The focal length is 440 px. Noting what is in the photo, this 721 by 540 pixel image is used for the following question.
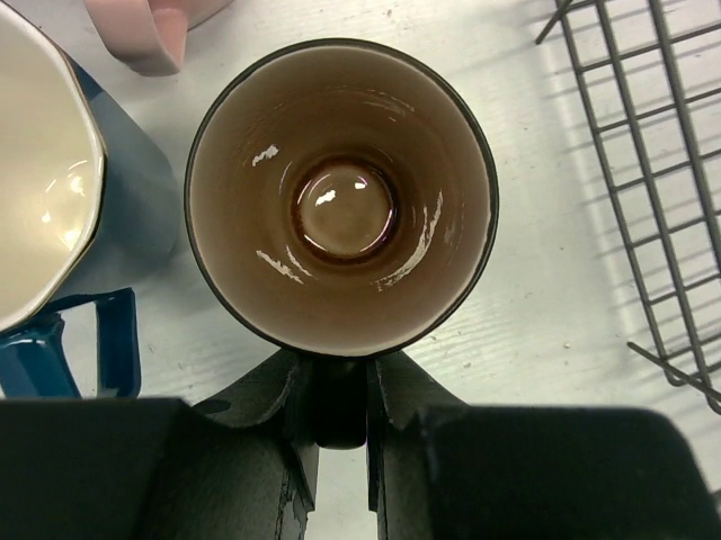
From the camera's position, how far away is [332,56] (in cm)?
9.7

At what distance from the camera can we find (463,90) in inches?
8.80

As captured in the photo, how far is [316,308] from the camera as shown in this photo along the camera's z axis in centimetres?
11.7

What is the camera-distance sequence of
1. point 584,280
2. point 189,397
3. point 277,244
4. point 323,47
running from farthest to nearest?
1. point 584,280
2. point 189,397
3. point 277,244
4. point 323,47

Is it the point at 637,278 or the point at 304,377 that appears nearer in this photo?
the point at 304,377

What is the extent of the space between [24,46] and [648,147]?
27.3 cm

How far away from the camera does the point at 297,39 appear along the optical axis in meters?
0.211

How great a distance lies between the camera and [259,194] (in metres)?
0.124

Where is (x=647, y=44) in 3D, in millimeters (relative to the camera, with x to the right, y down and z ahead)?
(154, -126, 238)

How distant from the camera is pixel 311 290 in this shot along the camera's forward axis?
0.126m

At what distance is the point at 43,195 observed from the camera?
7.68 inches

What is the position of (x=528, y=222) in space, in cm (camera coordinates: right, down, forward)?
(8.5, -2.7, 23.1)

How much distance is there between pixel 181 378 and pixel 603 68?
27.1 centimetres

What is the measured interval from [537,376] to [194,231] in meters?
0.199

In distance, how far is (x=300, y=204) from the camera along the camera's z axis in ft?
0.474

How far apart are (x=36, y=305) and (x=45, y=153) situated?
5.13 inches

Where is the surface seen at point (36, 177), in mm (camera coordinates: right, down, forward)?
(-148, -43, 195)

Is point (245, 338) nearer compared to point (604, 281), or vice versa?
point (245, 338)

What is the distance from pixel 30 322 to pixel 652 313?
257 millimetres

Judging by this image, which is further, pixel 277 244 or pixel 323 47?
pixel 277 244

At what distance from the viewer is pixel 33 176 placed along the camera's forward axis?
194mm

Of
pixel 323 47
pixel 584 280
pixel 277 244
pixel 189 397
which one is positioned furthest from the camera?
pixel 584 280

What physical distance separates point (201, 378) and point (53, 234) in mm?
93
